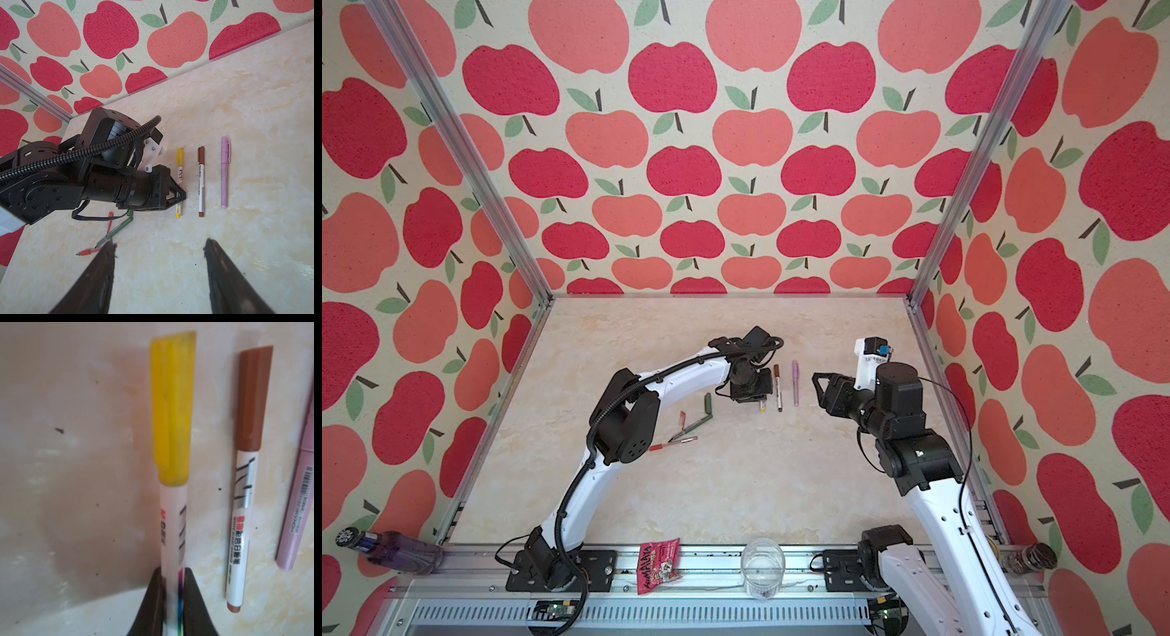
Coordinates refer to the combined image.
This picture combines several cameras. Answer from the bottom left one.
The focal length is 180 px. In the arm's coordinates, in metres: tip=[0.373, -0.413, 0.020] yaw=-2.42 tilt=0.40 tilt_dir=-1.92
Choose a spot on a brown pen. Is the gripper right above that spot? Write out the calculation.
Brown pen: at (242, 512)
Where the gripper would land: (170, 577)
Error right in the image ≈ 0.038 m
Error up in the image ≈ 0.032 m
Image right, in the arm's axes = (cos(yaw), sin(yaw)) = (cos(-2.42), sin(-2.42)) = (-0.751, -0.661)
Image up, in the arm's axes = (-sin(yaw), cos(yaw)) = (0.661, -0.751)
Move = error right · image right + error up · image up = 0.038 · (-0.751, -0.661) + 0.032 · (0.661, -0.751) = (-0.007, -0.049) m
New position = tip + move = (0.373, -0.413) + (-0.007, -0.049) = (0.366, -0.462) m
Distance to move = √((-0.007)² + (-0.049)²) = 0.049 m
Lined up (within 0.02 m)? 0.049 ≥ 0.02, so no
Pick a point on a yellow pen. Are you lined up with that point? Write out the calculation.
Yellow pen: at (174, 518)
Where the gripper would land: (170, 577)
Error right in the image ≈ -0.005 m (as if seen from straight overhead; perspective puts the point's pixel right of the landing spot)
Error up in the image ≈ 0.043 m
Image right, in the arm's axes = (cos(yaw), sin(yaw)) = (cos(-2.42), sin(-2.42)) = (-0.751, -0.661)
Image up, in the arm's axes = (-sin(yaw), cos(yaw)) = (0.661, -0.751)
Move = error right · image right + error up · image up = -0.005 · (-0.751, -0.661) + 0.043 · (0.661, -0.751) = (0.032, -0.029) m
New position = tip + move = (0.373, -0.413) + (0.032, -0.029) = (0.405, -0.442) m
Distance to move = √(0.032² + (-0.029)²) = 0.043 m
Lined up (within 0.02 m)? 0.043 ≥ 0.02, so no
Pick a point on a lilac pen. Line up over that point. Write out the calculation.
Lilac pen: at (310, 474)
Where the gripper would land: (170, 577)
Error right in the image ≈ 0.084 m
Error up in the image ≈ 0.047 m
Image right, in the arm's axes = (cos(yaw), sin(yaw)) = (cos(-2.42), sin(-2.42)) = (-0.751, -0.661)
Image up, in the arm's axes = (-sin(yaw), cos(yaw)) = (0.661, -0.751)
Move = error right · image right + error up · image up = 0.084 · (-0.751, -0.661) + 0.047 · (0.661, -0.751) = (-0.032, -0.091) m
New position = tip + move = (0.373, -0.413) + (-0.032, -0.091) = (0.341, -0.504) m
Distance to move = √((-0.032)² + (-0.091)²) = 0.096 m
Lined up already (within 0.02 m)? 0.096 ≥ 0.02, so no
